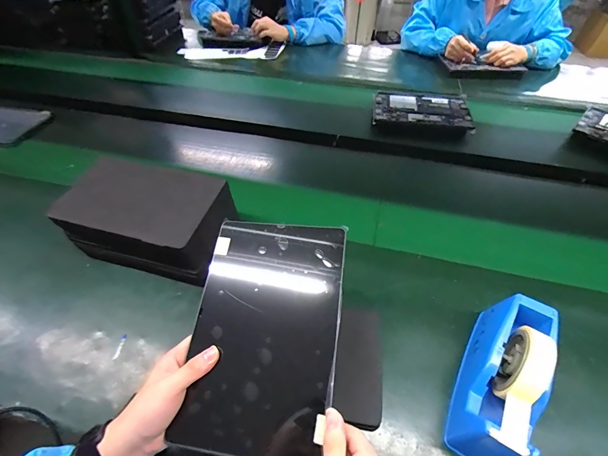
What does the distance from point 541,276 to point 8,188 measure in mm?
1126

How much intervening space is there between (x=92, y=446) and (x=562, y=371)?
579mm

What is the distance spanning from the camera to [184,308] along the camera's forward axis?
0.510 m

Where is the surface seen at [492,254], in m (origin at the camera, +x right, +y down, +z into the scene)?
(0.332, 0.048, 0.555)

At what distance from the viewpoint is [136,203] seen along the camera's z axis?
501 millimetres

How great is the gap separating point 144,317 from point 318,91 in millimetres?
900

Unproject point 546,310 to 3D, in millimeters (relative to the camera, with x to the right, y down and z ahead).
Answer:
(310, 105, 400)

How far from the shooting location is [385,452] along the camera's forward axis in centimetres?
38.9

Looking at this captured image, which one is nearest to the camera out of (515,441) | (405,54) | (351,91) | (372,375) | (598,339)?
(515,441)

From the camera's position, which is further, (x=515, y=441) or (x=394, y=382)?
(x=394, y=382)

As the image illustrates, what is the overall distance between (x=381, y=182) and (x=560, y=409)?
56.5cm

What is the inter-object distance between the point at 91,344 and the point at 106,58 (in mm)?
1219

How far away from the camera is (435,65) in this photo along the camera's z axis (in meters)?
1.146

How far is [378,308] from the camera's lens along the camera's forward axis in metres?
0.478

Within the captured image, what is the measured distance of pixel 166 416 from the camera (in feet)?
1.033

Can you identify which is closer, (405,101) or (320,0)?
(405,101)

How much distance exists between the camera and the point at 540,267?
1.758 feet

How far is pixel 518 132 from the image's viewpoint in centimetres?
81.7

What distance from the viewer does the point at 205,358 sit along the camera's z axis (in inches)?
13.43

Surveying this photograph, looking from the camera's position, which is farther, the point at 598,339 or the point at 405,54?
the point at 405,54

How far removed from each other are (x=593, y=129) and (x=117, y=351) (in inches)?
44.96

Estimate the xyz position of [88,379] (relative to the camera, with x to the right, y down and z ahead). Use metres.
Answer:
(-0.312, 0.219, 0.454)

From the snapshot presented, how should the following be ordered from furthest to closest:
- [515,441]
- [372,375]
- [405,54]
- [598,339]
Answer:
[405,54]
[598,339]
[372,375]
[515,441]
